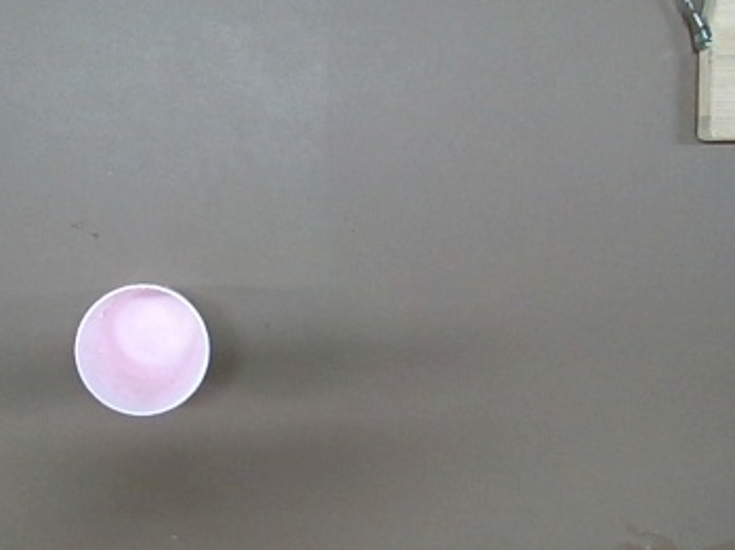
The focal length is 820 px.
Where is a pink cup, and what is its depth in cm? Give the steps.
Location: (143, 347)
Edge pixels: (76, 349), (208, 349)
Apparent size = 208 − 76 = 132 px
Physical size ≈ 8.1 cm
Depth = focal length × physical size ÷ apparent size = 820 × 8.1 ÷ 132 = 50.3 cm
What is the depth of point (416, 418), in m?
0.562
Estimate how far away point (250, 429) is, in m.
0.558
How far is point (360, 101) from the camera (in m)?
0.534
